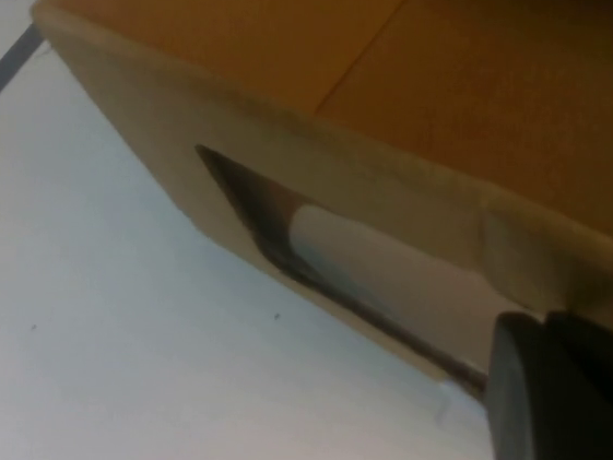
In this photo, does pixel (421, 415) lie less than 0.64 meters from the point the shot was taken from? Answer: yes
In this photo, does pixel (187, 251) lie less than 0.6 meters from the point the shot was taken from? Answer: yes
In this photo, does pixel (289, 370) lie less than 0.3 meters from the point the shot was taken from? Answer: no
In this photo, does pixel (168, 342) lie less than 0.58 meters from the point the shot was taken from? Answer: yes
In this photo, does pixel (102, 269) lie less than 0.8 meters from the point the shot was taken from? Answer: yes
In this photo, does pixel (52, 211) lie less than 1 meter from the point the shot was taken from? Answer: yes
